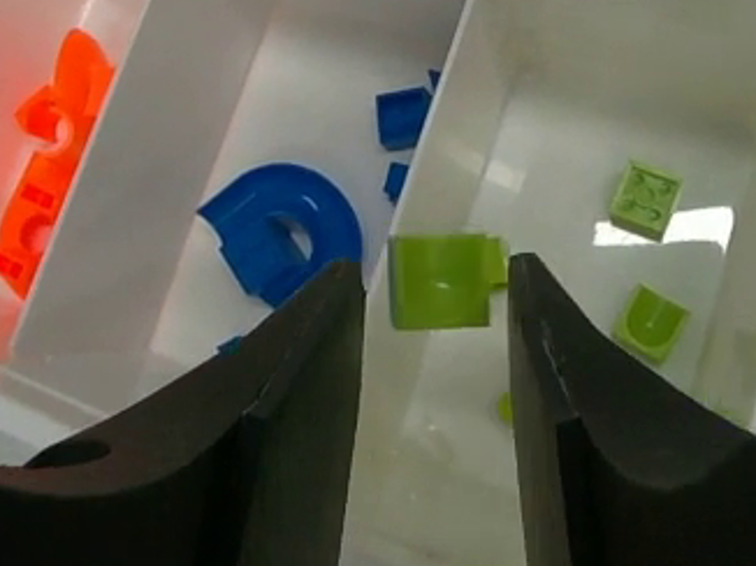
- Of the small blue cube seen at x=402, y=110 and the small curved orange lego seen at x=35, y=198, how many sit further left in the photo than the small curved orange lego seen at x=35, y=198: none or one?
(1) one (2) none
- (2) none
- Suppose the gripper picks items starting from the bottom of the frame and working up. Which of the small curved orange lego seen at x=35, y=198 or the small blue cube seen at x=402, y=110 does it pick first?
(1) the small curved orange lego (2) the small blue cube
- (1) the small curved orange lego
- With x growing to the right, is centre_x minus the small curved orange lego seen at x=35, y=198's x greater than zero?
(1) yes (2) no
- (1) yes
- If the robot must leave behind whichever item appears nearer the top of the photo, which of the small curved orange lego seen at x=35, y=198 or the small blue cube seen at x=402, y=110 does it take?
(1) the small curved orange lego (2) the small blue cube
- (1) the small curved orange lego
